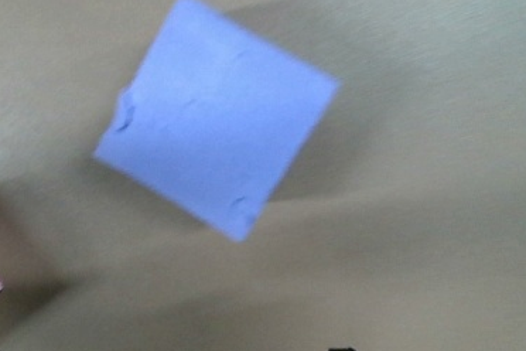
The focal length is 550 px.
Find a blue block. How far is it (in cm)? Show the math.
Location: (218, 112)
Edges: (166, 197), (261, 37)
Size in the image = sqrt((261 - 166)^2 + (197 - 37)^2) = 186 px
Actual size: about 6.1 cm
Depth = focal length * actual size / size in the image = 550 * 6.1 / 186 = 18.0 cm
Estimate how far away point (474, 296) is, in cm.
23.4
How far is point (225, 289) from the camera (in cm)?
24.9
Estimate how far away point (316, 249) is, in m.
0.241
